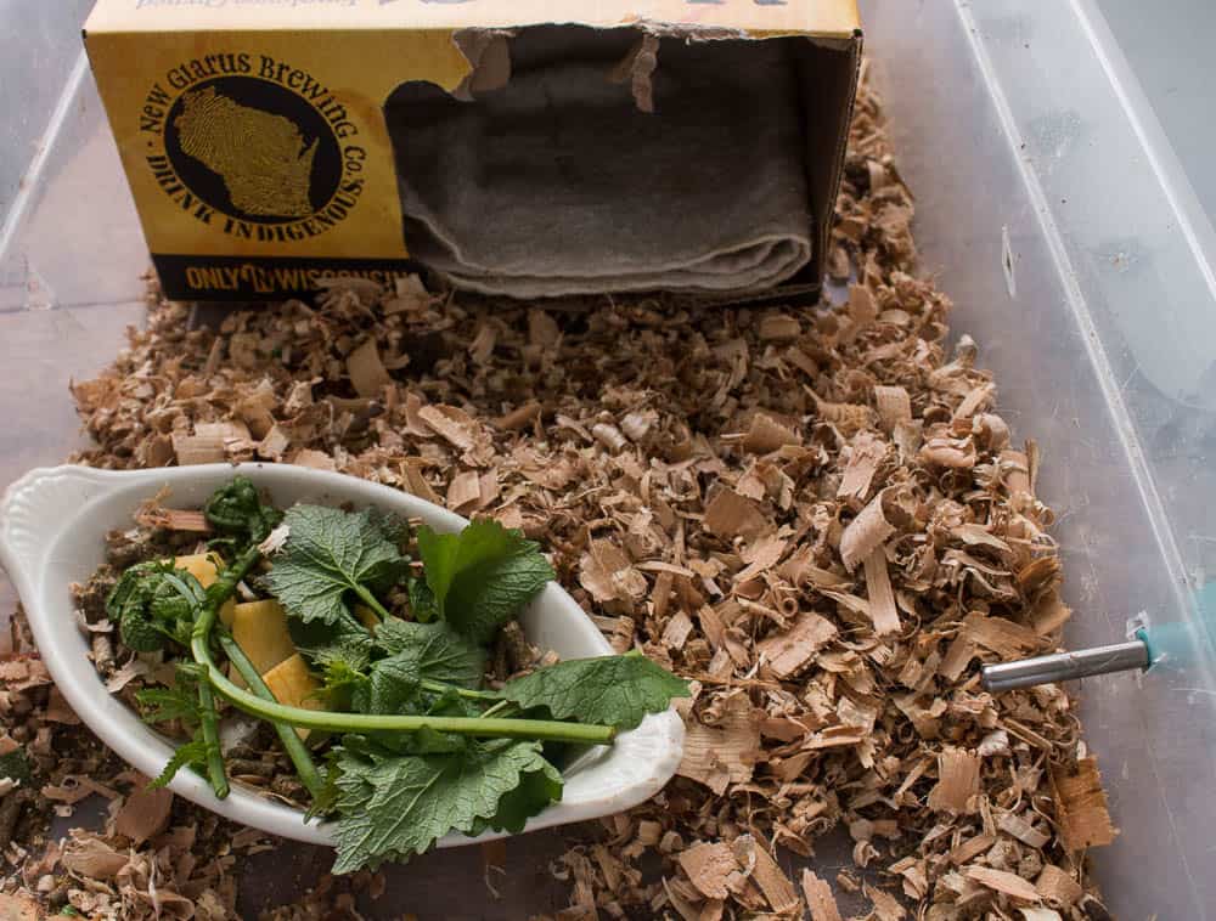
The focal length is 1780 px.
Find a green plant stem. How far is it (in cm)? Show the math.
Pixel: (361, 718)
Edge pixels: (190, 638), (606, 744)
Apparent size = sqrt((606 - 190)^2 + (744 - 638)^2) = 429 px
Actual size ≈ 12.4 cm
Depth = focal length * actual size / apparent size = 1780 * 12.4 / 429 = 51.4 cm
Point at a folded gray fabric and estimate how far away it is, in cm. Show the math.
Pixel: (608, 169)
Edge pixels: (400, 176), (801, 162)
Apparent size = sqrt((801 - 400)^2 + (176 - 162)^2) = 401 px
Actual size ≈ 15.7 cm
Depth = focal length * actual size / apparent size = 1780 * 15.7 / 401 = 69.7 cm
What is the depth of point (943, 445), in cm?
61.9
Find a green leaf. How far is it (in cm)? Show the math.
Pixel: (426, 798)
Edge pixels: (338, 823), (547, 764)
Apparent size = sqrt((547 - 338)^2 + (823 - 764)^2) = 217 px
Actual size ≈ 6.1 cm
Depth = focal length * actual size / apparent size = 1780 * 6.1 / 217 = 50.0 cm
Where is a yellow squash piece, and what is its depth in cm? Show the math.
Pixel: (294, 687)
Edge pixels: (281, 662), (310, 730)
Apparent size = sqrt((310 - 281)^2 + (730 - 662)^2) = 74 px
Actual size ≈ 2.3 cm
Depth = focal length * actual size / apparent size = 1780 * 2.3 / 74 = 55.3 cm
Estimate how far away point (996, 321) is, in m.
0.666
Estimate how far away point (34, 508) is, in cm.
56.0
